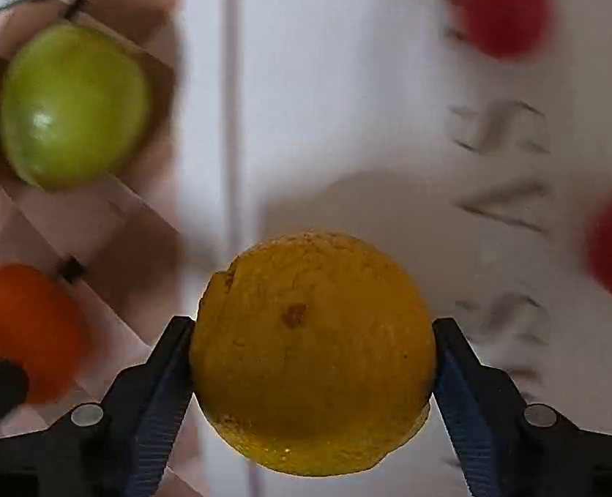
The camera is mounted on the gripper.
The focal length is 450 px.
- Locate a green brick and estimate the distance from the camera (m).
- No green brick in view, so I can't say.
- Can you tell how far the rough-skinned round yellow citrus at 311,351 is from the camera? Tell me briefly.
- That's 0.089 m.
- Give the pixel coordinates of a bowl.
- I can't tell, because I don't see any bowl.
